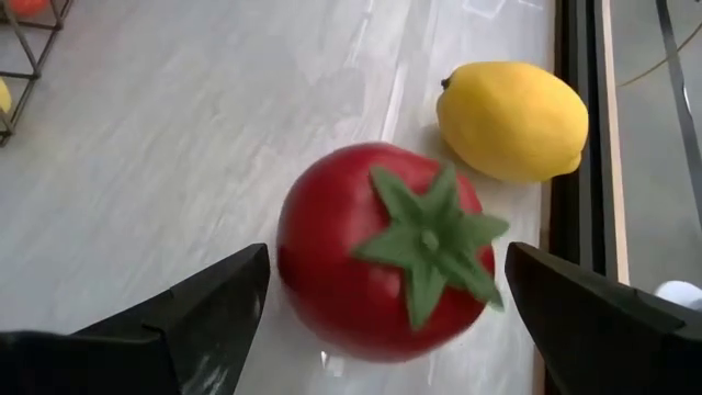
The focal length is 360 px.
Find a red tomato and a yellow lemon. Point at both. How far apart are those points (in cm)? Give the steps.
Red tomato: at (383, 252), depth: about 9.4 cm
Yellow lemon: at (510, 119), depth: about 14.9 cm
Offset across the image: about 7.5 cm
Depth offset = 14.9 - 9.4 = 5.5 cm
Total distance = sqrt(offset across the image^2 + depth offset^2) = sqrt(7.5^2 + 5.5^2) = 9.3 cm
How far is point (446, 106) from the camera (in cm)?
16.3
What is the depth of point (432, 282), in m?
0.094
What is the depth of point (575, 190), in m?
0.178
